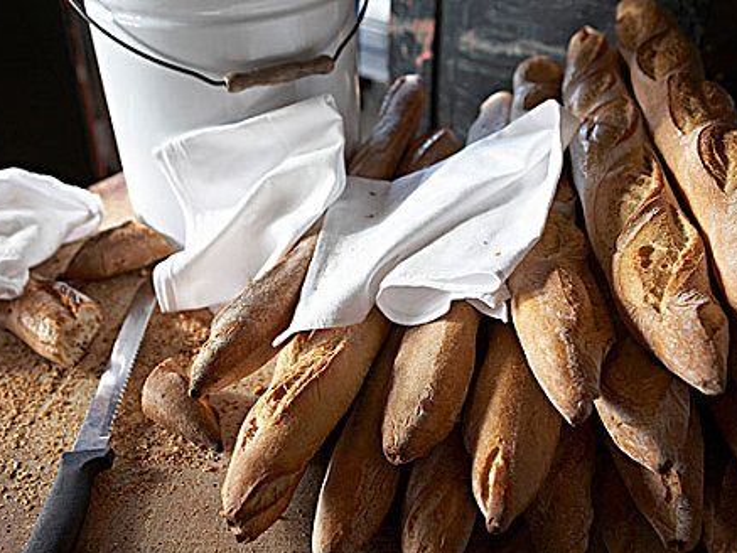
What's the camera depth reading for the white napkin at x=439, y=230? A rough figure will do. 34 inches.
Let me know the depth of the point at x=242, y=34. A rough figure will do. 35 inches.
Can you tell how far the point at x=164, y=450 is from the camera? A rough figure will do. 32 inches.
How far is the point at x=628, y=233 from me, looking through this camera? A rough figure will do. 32 inches.
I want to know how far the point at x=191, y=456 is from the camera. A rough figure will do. 32 inches.
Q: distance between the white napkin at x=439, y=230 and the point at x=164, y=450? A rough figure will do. 11 inches.
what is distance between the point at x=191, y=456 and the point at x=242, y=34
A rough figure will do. 14 inches.
